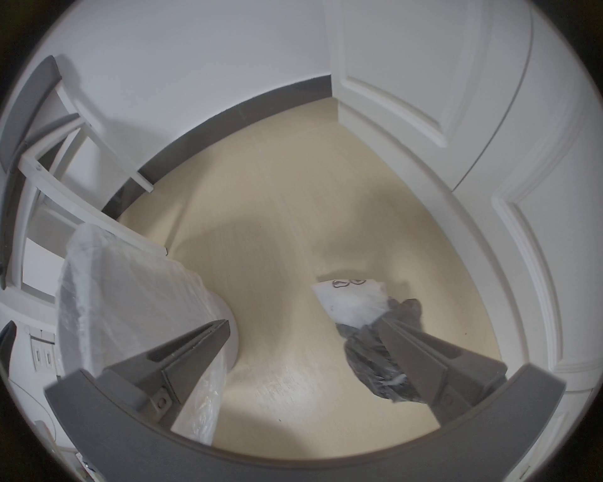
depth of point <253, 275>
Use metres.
~0.297 m.
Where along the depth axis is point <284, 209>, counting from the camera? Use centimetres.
~34.0 cm.
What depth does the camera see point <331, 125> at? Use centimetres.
~43.6 cm.
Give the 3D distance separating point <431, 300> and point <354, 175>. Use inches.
~11.7 in.
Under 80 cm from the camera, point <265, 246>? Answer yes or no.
Yes.
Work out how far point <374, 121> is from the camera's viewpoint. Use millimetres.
~282 mm.
